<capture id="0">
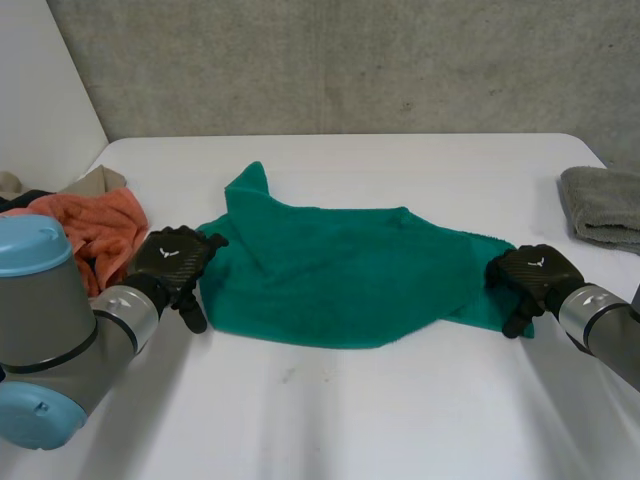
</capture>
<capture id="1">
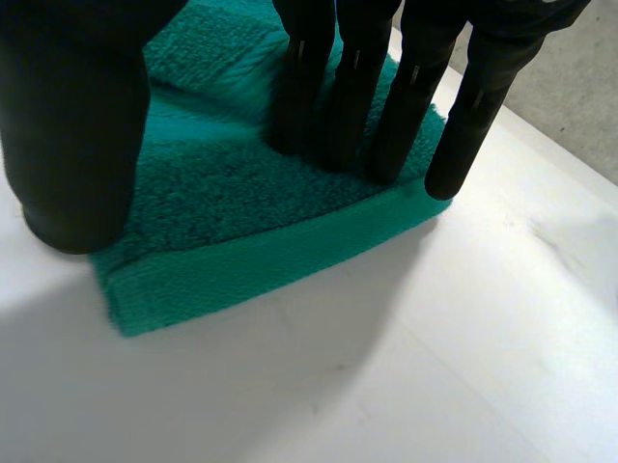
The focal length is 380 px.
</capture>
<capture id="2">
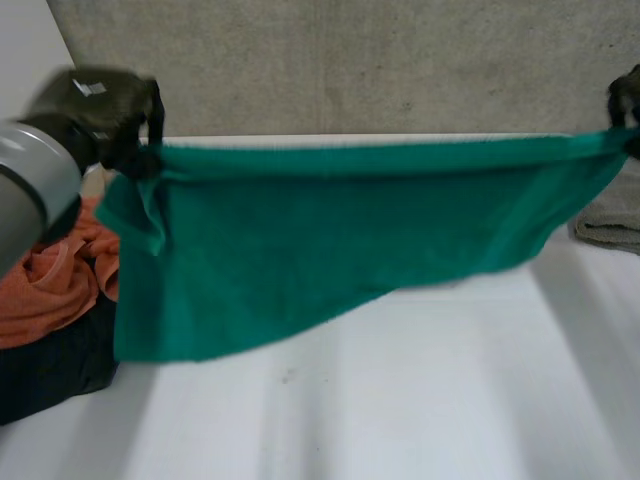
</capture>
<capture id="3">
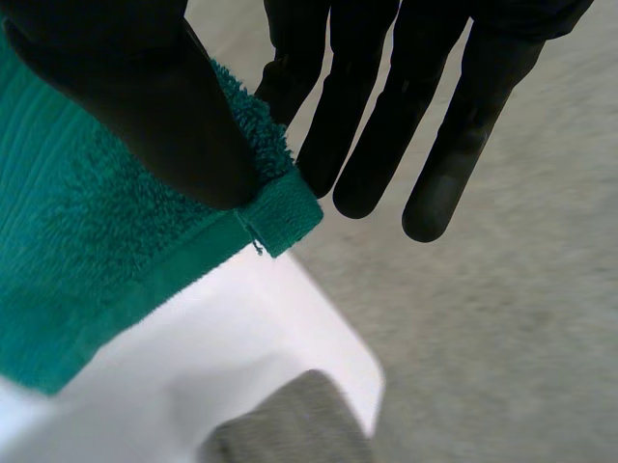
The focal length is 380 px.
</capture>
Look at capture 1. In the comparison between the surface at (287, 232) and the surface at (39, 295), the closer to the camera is the surface at (39, 295).
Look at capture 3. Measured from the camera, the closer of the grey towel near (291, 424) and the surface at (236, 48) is the grey towel near (291, 424).
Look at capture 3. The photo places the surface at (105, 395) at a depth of 31 centimetres.
